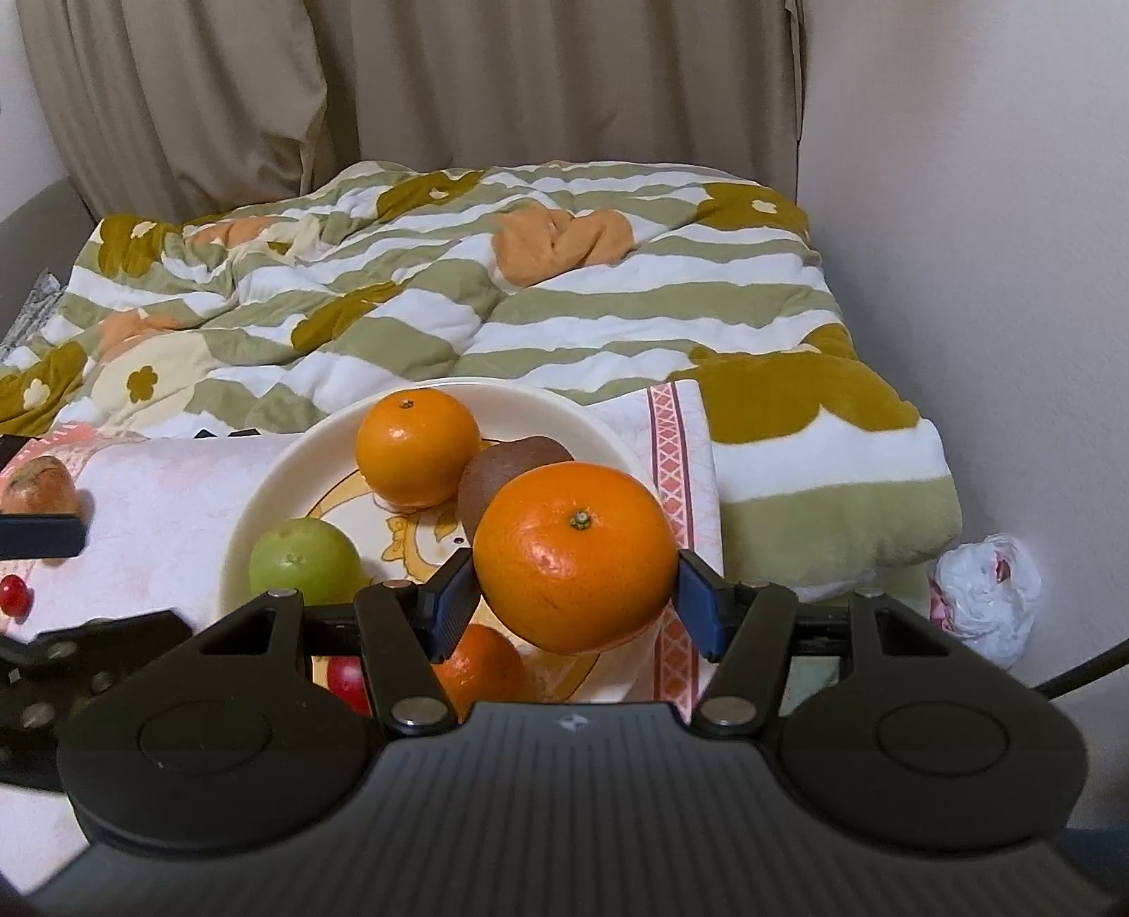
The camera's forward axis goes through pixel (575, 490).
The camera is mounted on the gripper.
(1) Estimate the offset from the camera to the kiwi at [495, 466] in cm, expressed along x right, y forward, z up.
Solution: [-3.1, 21.3, -1.2]
